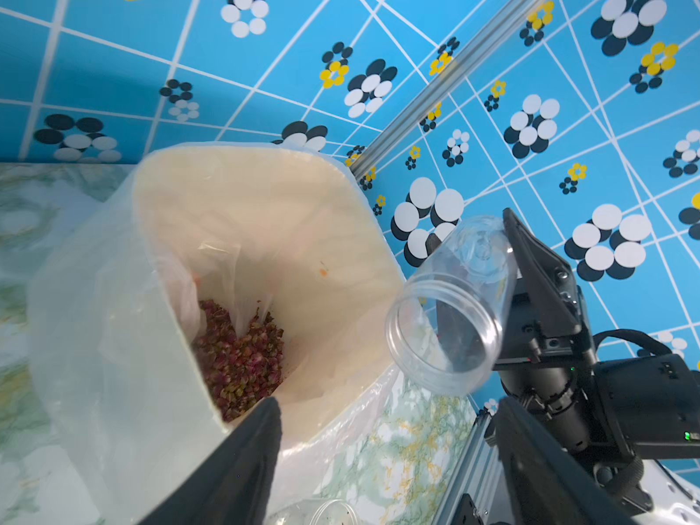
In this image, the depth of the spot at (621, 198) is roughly 0.501 meters.
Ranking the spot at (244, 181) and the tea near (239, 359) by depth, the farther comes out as the tea near (239, 359).
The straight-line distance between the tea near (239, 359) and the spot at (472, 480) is 0.568 meters.
